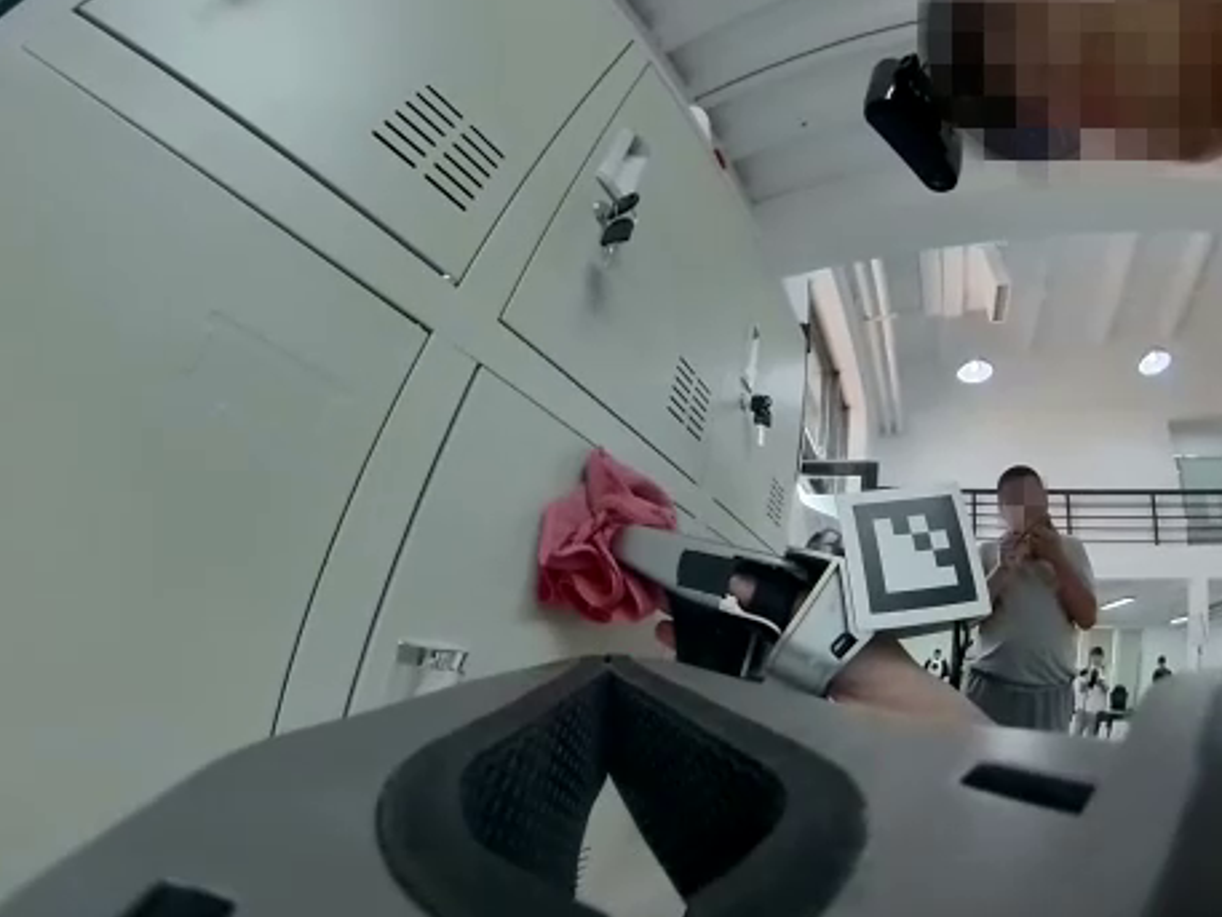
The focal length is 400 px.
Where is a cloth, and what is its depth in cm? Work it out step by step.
Location: (597, 544)
Opposite edges: (594, 622), (616, 460)
Span in pixels = sqrt((616 - 594)^2 + (622 - 460)^2) = 163 px
Physical span: about 10.4 cm
Depth = focal length * physical span / span in pixels = 400 * 10.4 / 163 = 25.5 cm
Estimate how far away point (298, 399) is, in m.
0.147
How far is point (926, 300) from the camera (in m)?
3.581
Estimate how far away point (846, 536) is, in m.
0.165
